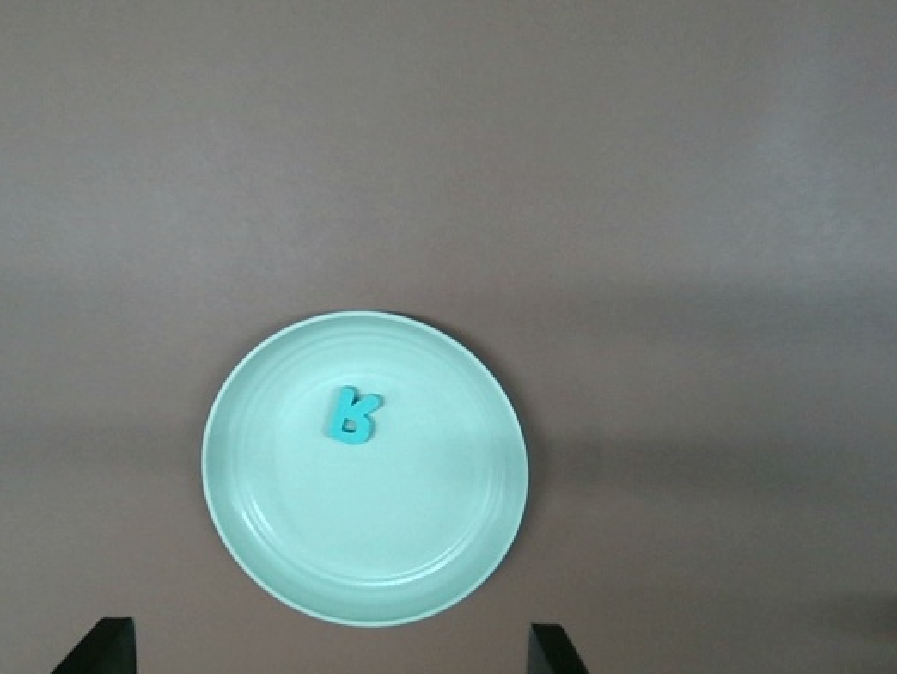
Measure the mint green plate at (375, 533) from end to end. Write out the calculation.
True size ≈ 19.9 cm
Edges: (203, 468), (526, 468)
Apparent size = 526 − 203 = 323 px
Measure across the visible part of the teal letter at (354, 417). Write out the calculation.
True size ≈ 3.0 cm
Edges: (346, 443), (361, 397)
Apparent size = √((361 − 346)² + (443 − 397)²) = 48 px
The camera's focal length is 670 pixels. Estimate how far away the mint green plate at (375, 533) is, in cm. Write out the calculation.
Distance from the camera = focal length × true size / apparent size = 670 × 19.9 / 323 = 41.3 cm
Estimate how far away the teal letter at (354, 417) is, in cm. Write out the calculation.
Distance from the camera = focal length × true size / apparent size = 670 × 3.0 / 48 = 41.9 cm
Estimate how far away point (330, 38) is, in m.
0.381
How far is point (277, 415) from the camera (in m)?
0.422
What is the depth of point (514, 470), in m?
0.398
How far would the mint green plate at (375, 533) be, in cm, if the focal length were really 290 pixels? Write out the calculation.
Distance from the camera = focal length × true size / apparent size = 290 × 19.9 / 323 = 17.9 cm
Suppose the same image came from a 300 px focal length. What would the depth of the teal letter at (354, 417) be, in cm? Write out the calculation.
Distance from the camera = focal length × true size / apparent size = 300 × 3.0 / 48 = 18.8 cm
